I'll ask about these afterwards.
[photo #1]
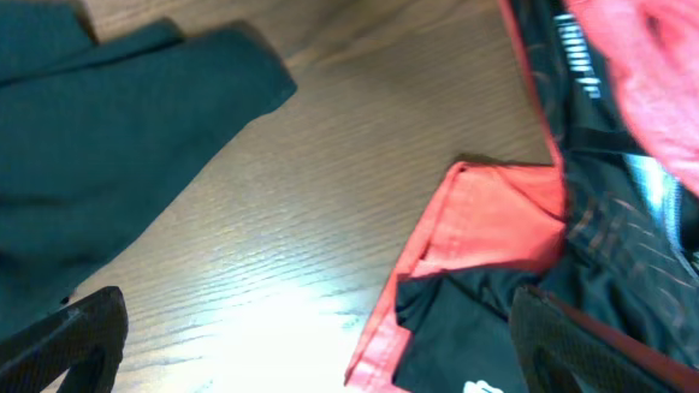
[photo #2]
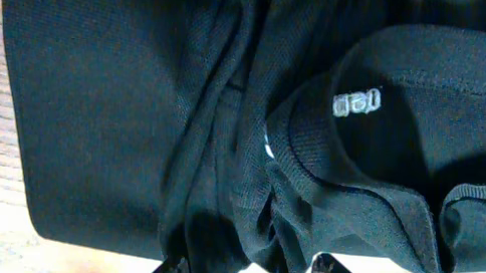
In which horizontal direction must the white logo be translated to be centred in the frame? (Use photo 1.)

Left.

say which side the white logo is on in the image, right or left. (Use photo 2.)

Right.

